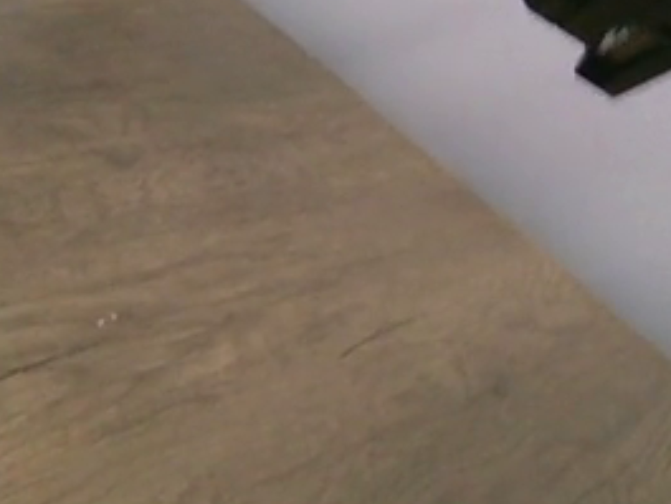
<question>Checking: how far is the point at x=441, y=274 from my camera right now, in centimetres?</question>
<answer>57.1</answer>
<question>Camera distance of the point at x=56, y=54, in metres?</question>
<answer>0.556</answer>
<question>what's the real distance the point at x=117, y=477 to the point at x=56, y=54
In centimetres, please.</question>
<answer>29.8</answer>
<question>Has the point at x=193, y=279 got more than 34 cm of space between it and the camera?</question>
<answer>yes</answer>
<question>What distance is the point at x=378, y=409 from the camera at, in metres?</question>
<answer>0.449</answer>
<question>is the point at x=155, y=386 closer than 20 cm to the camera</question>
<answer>no</answer>
